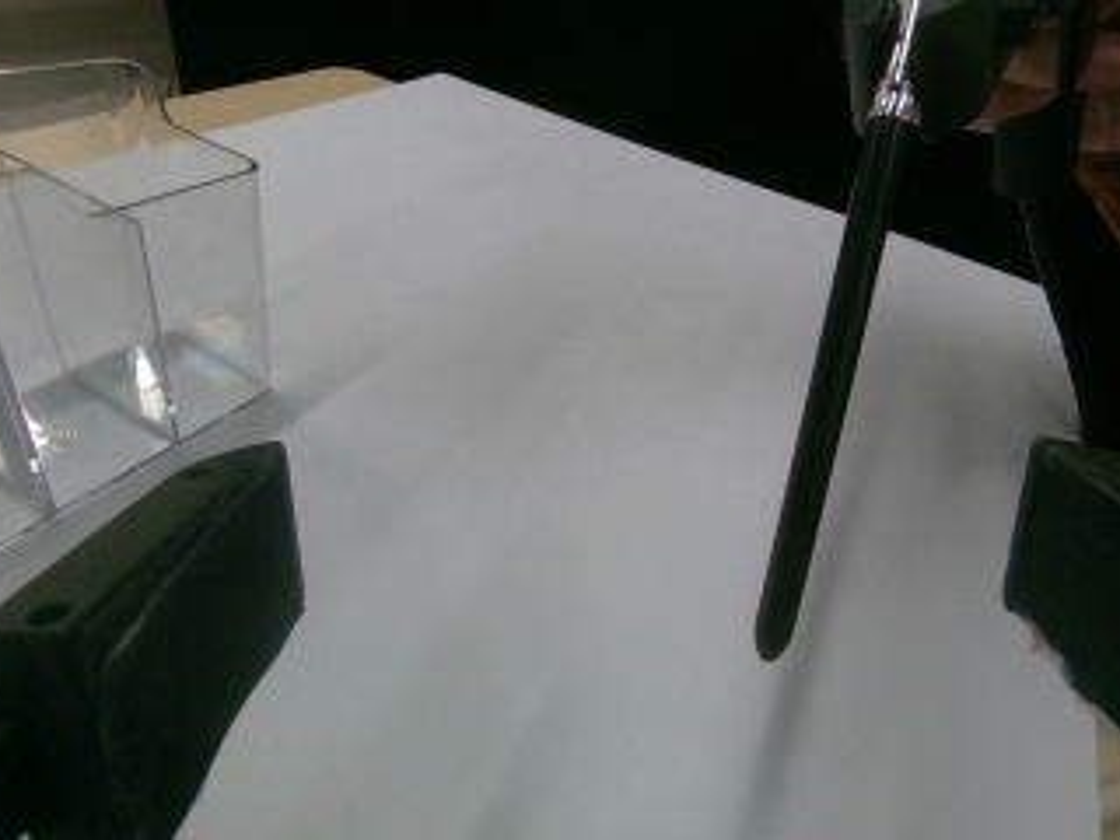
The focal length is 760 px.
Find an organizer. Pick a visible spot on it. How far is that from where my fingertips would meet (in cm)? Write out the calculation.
Where the fingertips would meet: at (640, 470), depth ≈ 11.4 cm
Organizer: at (50, 271), depth ≈ 18.2 cm
Ahead = object depth − fingertip depth = 18.2 − 11.4 = 6.8 cm
Right of the fingertips ≈ -13.7 cm
Down from the fingertips ≈ -4.4 cm
Total distance = √(ahead² + right² + down²) = √(6.8² + (-13.7)² + (-4.4)²) = 15.9 cm
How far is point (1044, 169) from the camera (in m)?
0.231
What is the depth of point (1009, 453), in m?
0.337
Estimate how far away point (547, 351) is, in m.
0.332
